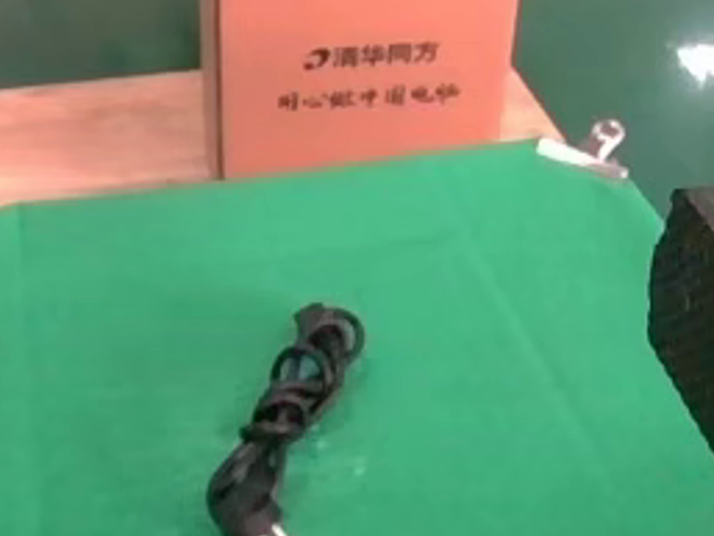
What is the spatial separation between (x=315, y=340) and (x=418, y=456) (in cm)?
10.1

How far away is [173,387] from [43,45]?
5.619 ft

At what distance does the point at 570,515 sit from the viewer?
719 millimetres

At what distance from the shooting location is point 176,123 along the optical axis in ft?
6.920

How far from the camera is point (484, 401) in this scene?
78.3cm

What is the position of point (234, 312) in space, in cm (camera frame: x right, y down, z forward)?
(-8.6, 3.0, 83.3)

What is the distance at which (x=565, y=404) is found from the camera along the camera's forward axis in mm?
785

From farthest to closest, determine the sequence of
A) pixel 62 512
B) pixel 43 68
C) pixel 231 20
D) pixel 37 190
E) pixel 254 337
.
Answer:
pixel 43 68 → pixel 37 190 → pixel 231 20 → pixel 254 337 → pixel 62 512

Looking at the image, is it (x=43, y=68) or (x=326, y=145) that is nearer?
(x=326, y=145)

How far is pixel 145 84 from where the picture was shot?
220.5 cm

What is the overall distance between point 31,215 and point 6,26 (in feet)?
5.308

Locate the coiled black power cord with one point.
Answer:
(284, 423)

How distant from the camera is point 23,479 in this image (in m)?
0.709

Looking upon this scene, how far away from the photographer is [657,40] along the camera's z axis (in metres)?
2.334

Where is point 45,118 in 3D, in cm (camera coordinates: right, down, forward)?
(-56.0, -26.8, 211.0)

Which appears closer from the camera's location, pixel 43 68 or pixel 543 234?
pixel 543 234

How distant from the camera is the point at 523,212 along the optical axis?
93.8 cm

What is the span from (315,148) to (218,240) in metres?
0.781
